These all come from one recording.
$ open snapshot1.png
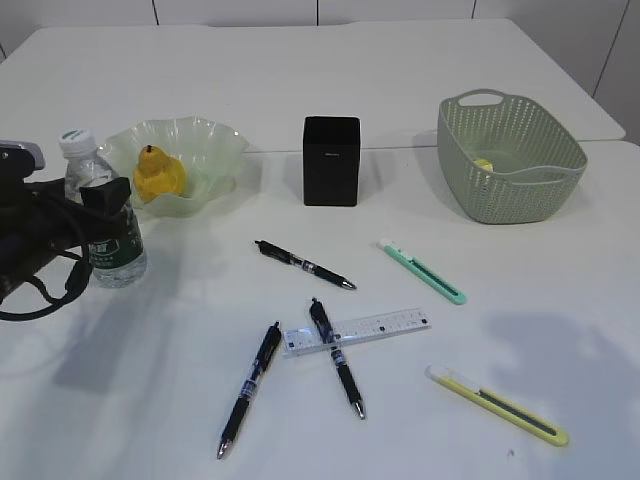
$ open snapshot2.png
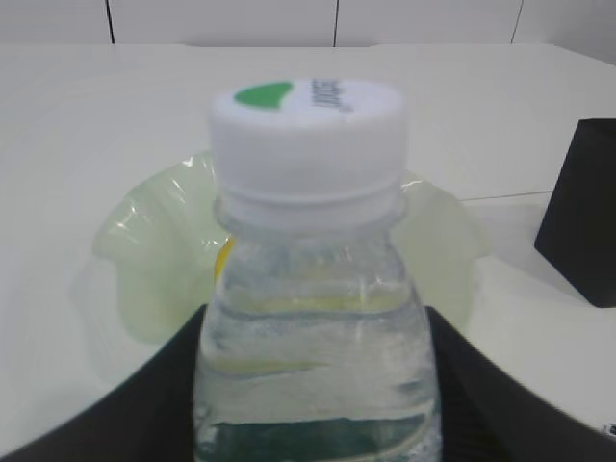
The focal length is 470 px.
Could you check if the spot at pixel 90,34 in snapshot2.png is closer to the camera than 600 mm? nope
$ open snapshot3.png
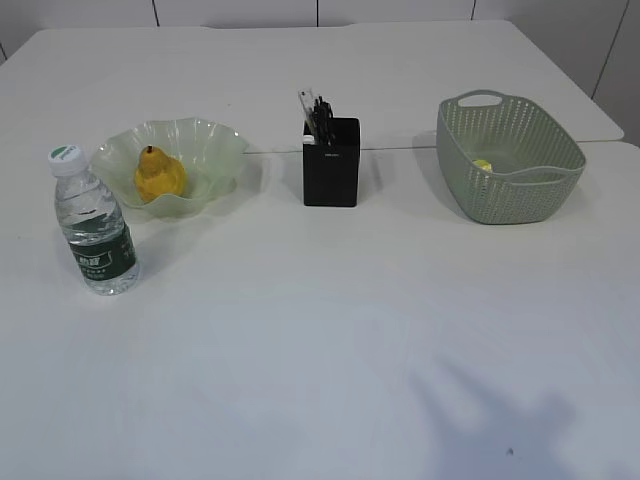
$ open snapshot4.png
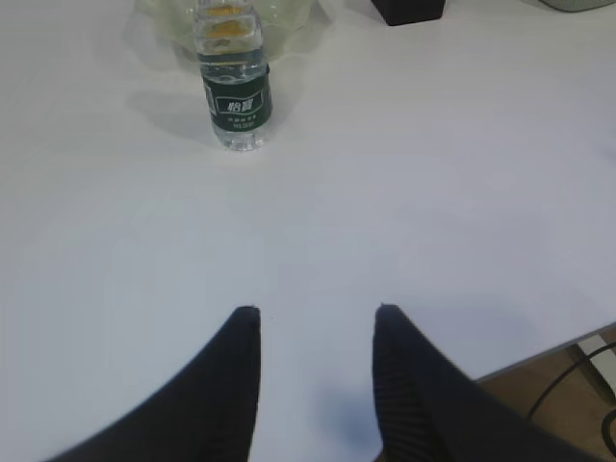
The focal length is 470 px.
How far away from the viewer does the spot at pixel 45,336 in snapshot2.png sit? 267 mm
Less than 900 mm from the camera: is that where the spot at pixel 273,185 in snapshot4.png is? yep
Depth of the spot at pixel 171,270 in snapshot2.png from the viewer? 286 mm
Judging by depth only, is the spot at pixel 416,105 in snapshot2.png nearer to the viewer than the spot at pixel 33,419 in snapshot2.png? nope
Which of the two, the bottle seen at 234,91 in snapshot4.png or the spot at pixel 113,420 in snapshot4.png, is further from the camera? the bottle seen at 234,91 in snapshot4.png
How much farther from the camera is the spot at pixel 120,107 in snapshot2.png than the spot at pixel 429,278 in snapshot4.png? 208 mm
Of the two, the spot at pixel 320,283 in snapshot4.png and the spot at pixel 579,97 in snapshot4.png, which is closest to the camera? the spot at pixel 320,283 in snapshot4.png
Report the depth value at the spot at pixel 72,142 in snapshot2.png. 489 mm
